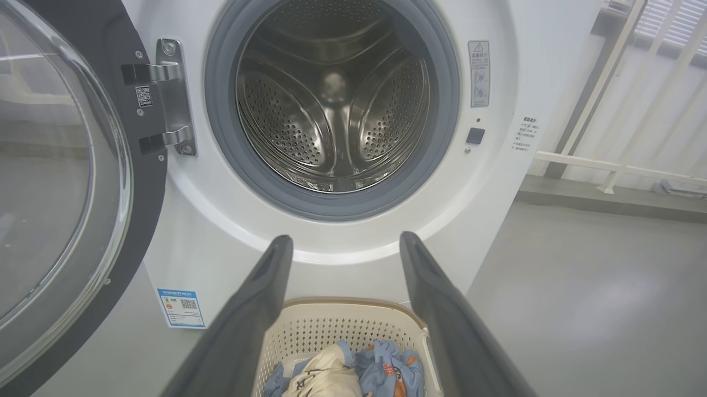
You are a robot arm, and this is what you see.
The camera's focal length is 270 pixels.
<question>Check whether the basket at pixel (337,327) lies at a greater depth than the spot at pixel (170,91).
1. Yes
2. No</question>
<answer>1. Yes</answer>
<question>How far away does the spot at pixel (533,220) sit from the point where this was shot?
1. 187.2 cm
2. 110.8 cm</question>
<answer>2. 110.8 cm</answer>
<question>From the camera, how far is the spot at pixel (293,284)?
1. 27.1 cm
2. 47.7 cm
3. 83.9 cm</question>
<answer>2. 47.7 cm</answer>
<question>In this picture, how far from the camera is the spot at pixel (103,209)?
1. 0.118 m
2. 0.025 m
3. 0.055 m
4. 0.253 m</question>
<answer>4. 0.253 m</answer>
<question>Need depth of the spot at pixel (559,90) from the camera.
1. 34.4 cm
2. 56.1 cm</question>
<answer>1. 34.4 cm</answer>
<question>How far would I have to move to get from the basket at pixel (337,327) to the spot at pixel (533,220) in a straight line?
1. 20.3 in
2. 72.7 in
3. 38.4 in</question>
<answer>3. 38.4 in</answer>
